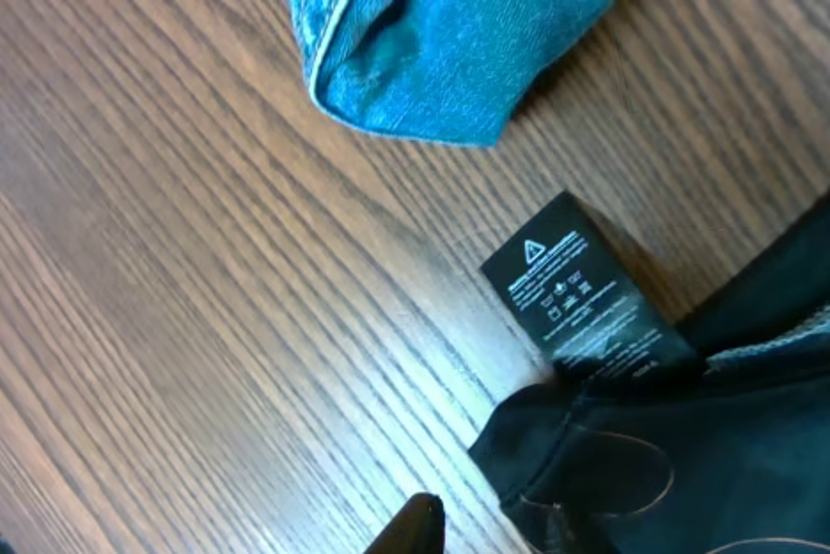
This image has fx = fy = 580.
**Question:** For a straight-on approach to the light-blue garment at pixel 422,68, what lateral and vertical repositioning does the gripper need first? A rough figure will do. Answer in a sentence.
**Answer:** Aligning the claw with the light-blue garment at pixel 422,68 in the gripper frame takes 15 millimeters left and 67 millimeters up.

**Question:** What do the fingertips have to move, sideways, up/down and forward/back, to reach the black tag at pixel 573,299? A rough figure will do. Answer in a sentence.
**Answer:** To bring the fingertips to the black tag at pixel 573,299, the gripper must move 19 millimeters right, 15 millimeters up and 58 millimeters forward.

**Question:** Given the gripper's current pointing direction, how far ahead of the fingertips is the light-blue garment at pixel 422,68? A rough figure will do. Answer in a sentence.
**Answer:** In the gripper's forward direction, the gap from the tips to the light-blue garment at pixel 422,68 measures 58 millimeters.

